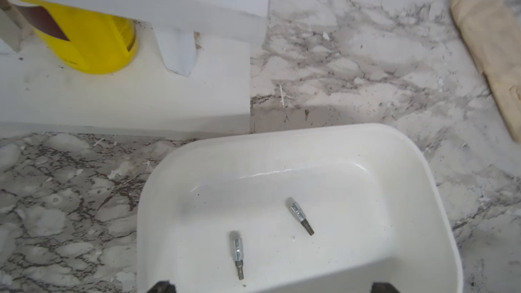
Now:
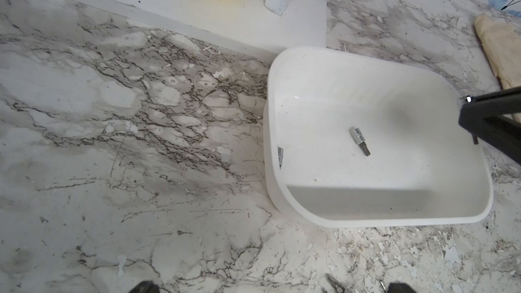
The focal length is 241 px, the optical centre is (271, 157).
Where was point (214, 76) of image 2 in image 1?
[109, 178]
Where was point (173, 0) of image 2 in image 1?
[43, 96]
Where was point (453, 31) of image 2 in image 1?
[423, 25]
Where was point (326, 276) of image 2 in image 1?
out of view
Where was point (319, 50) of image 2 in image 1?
[214, 142]
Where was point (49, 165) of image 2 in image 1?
out of view
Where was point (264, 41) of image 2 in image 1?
[167, 117]
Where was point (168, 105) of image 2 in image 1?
[50, 235]
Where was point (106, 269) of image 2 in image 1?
out of view
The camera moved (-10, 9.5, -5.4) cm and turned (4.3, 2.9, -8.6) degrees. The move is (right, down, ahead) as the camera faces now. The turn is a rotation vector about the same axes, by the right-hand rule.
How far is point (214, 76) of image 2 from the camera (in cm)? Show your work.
In image 1: (109, 178)
Lens distortion: small, but non-square pixels can throw off triangulation
Estimated depth: about 26.8 cm
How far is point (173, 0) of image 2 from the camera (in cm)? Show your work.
In image 1: (43, 96)
Lens distortion: small, but non-square pixels can throw off triangulation
Estimated depth: about 26.5 cm
